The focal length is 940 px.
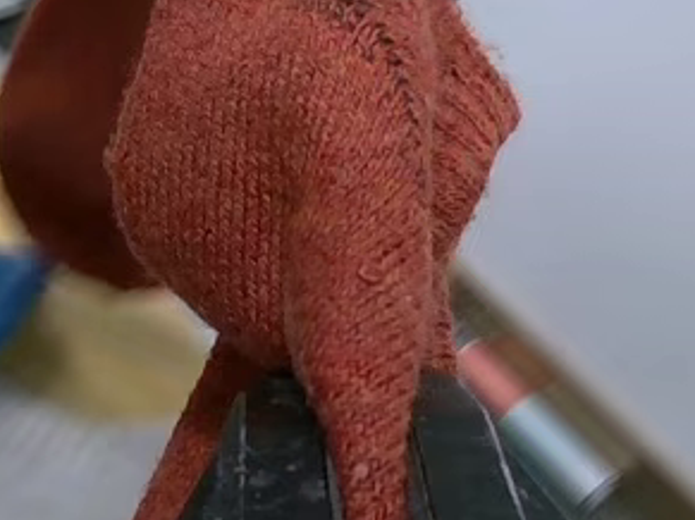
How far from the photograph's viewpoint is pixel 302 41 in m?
0.092

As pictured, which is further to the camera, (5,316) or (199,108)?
(5,316)

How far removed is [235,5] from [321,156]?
0.021m

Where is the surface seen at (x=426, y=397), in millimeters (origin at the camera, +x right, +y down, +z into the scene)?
(7, 12, 83)

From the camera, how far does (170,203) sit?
0.314 ft

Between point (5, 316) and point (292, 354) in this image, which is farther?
point (5, 316)

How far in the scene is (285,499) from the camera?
0.068 meters

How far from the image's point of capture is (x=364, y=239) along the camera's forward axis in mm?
84

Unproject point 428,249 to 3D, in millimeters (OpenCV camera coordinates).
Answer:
(7, -1, 87)

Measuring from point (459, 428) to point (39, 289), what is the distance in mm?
222

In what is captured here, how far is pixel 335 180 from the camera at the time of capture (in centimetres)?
8.6

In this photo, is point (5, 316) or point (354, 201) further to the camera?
point (5, 316)

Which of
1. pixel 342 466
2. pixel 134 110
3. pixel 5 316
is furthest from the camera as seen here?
pixel 5 316

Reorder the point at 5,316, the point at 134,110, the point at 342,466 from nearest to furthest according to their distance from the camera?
1. the point at 342,466
2. the point at 134,110
3. the point at 5,316

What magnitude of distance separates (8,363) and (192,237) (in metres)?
0.194

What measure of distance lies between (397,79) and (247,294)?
25 millimetres

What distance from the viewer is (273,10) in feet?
0.310

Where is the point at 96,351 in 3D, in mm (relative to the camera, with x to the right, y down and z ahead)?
(-77, 28, 280)

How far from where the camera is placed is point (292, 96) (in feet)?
0.295

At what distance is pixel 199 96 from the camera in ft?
0.310

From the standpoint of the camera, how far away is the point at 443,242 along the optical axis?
4.01 inches

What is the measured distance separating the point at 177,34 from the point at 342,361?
0.043m

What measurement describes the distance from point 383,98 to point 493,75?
0.091 feet
